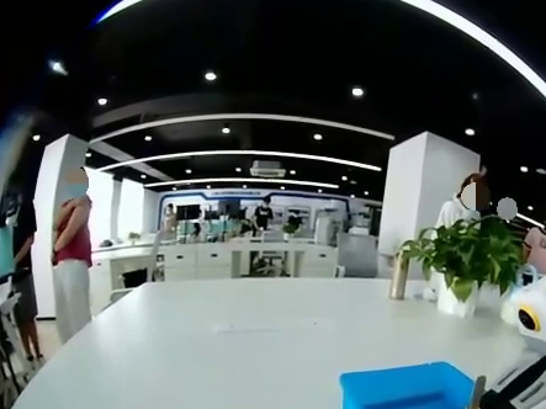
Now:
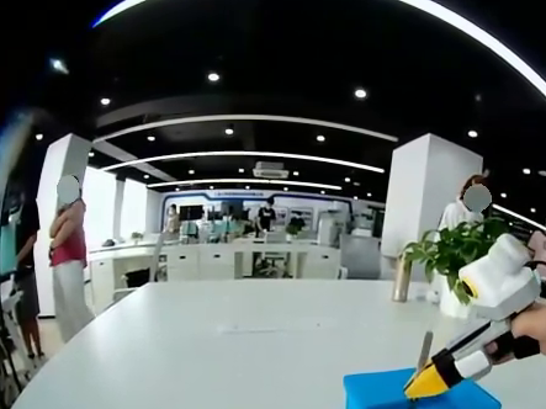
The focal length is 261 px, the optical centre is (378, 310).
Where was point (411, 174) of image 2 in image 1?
[407, 172]
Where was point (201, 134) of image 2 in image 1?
[198, 134]
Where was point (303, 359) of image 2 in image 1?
[300, 357]
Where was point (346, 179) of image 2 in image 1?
[343, 177]
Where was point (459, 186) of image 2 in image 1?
[456, 184]
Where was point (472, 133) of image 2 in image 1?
[469, 131]
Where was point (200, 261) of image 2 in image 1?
[197, 261]
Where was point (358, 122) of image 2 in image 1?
[355, 121]
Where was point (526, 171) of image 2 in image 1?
[524, 169]
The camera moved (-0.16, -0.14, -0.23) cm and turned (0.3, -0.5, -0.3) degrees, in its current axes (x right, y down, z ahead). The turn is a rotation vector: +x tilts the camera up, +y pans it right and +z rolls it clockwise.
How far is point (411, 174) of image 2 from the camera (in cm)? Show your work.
Match in image 1: (407, 172)
Lens distortion: too large to triangulate
Depth by eye ~ 301.3 cm
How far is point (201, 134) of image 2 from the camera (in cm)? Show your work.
Match in image 1: (198, 134)
Lens distortion: too large to triangulate
Depth by eye ~ 262.5 cm
